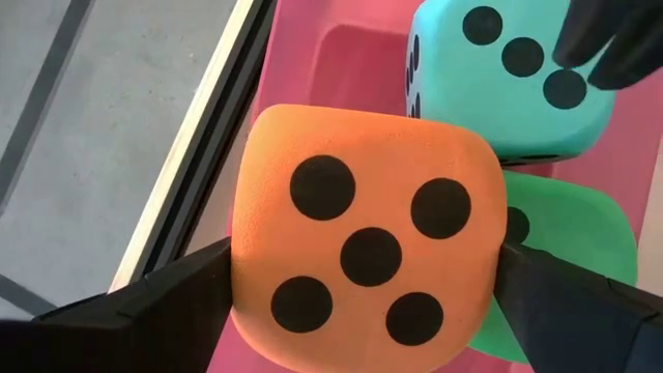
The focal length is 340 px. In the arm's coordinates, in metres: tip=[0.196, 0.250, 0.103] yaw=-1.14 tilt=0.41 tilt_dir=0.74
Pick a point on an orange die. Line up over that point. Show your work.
Orange die: at (368, 244)
Going straight down, the gripper lands at: (365, 247)
Gap right in the picture ≈ 0.001 m
Gap up in the picture ≈ 0.003 m
Picture right, in the arm's axes = (cos(yaw), sin(yaw)) = (cos(-1.14), sin(-1.14)) = (0.418, -0.909)
Picture up, in the arm's axes = (-sin(yaw), cos(yaw)) = (0.909, 0.418)
Move = gap right × picture right + gap up × picture up = 0.001 × (0.418, -0.909) + 0.003 × (0.909, 0.418) = (0.003, 0.000) m
Goal = tip + move = (0.196, 0.250) + (0.003, 0.000) = (0.199, 0.250) m
Distance to move = √(0.003² + 0.000²) = 0.003 m
Lined up to begin with (within 0.02 m)? 0.003 < 0.02, so yes
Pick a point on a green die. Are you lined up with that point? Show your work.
Green die: at (565, 233)
Going straight down, the gripper lands at: (365, 247)
Gap right in the picture ≈ 0.067 m
Gap up in the picture ≈ 0.004 m
Picture right, in the arm's axes = (cos(yaw), sin(yaw)) = (cos(-1.14), sin(-1.14)) = (0.418, -0.909)
Picture up, in the arm's axes = (-sin(yaw), cos(yaw)) = (0.909, 0.418)
Move = gap right × picture right + gap up × picture up = 0.067 × (0.418, -0.909) + 0.004 × (0.909, 0.418) = (0.032, -0.059) m
Goal = tip + move = (0.196, 0.250) + (0.032, -0.059) = (0.228, 0.191) m
Distance to move = √(0.032² + (-0.059)²) = 0.067 m
Lined up (within 0.02 m)? 0.067 ≥ 0.02, so no
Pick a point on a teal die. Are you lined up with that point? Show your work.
Teal die: at (498, 72)
Going straight down, the gripper lands at: (365, 247)
Gap right in the picture ≈ 0.046 m
Gap up in the picture ≈ 0.058 m
Picture right, in the arm's axes = (cos(yaw), sin(yaw)) = (cos(-1.14), sin(-1.14)) = (0.418, -0.909)
Picture up, in the arm's axes = (-sin(yaw), cos(yaw)) = (0.909, 0.418)
Move = gap right × picture right + gap up × picture up = 0.046 × (0.418, -0.909) + 0.058 × (0.909, 0.418) = (0.072, -0.018) m
Goal = tip + move = (0.196, 0.250) + (0.072, -0.018) = (0.268, 0.232) m
Distance to move = √(0.072² + (-0.018)²) = 0.074 m
Lined up (within 0.02 m)? 0.074 ≥ 0.02, so no
